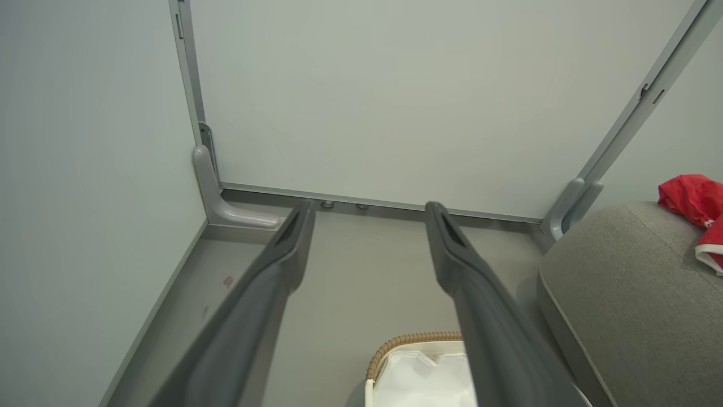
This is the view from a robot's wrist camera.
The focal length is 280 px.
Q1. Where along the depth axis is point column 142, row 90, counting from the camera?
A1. About 34.4 cm

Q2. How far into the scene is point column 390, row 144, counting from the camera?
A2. About 65.9 cm

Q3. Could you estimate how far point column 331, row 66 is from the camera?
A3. About 54.5 cm

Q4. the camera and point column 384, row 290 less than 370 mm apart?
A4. No

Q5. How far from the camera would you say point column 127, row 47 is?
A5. About 30.6 cm

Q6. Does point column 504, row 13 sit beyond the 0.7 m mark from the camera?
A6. No

